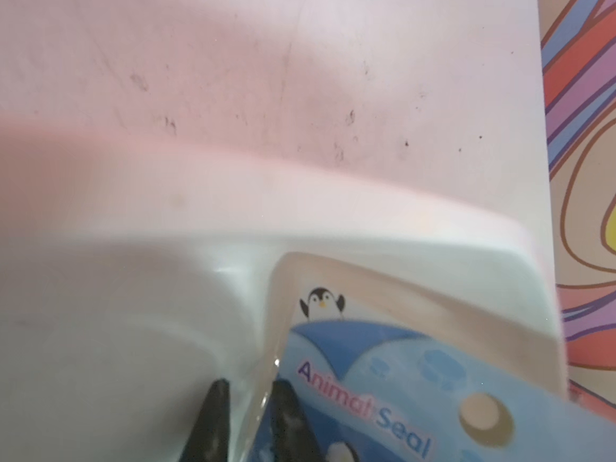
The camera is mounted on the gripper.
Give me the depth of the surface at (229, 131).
Looks like 10cm.
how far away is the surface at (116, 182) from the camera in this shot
The camera is 8cm from the surface at (116, 182).
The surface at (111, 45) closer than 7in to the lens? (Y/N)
Y.
